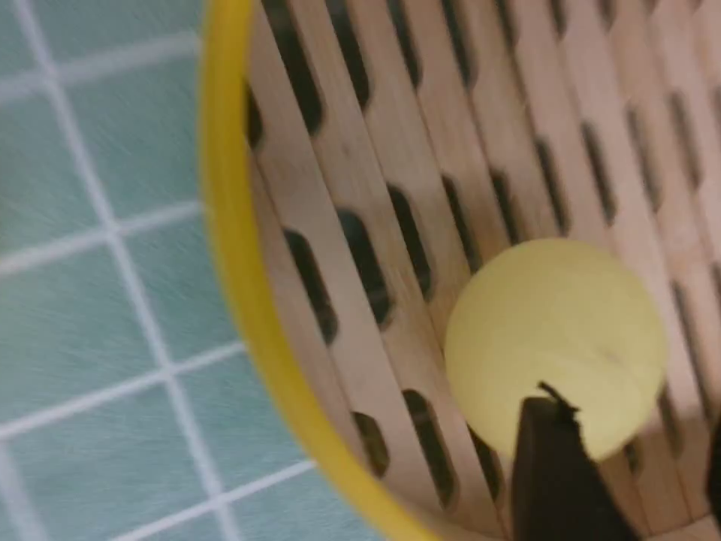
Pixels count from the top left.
How far is pixel x=408, y=161 from where the picture was taken?
A) 38 millimetres B) 176 millimetres C) 82 millimetres
B)

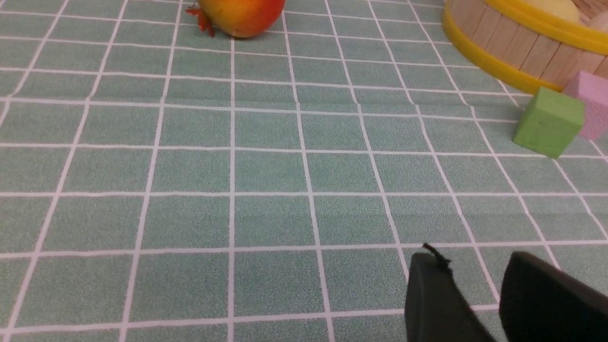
How far is pixel x=489, y=123 from where the picture was taken?
A) 502 millimetres B) 339 millimetres C) 229 millimetres D) 744 millimetres
B)

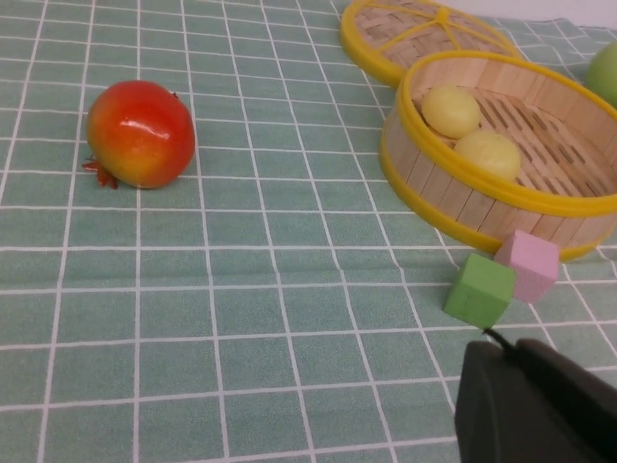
How far is pixel x=18, y=188 from where the picture was taken?
A) 410 millimetres B) 715 millimetres
A)

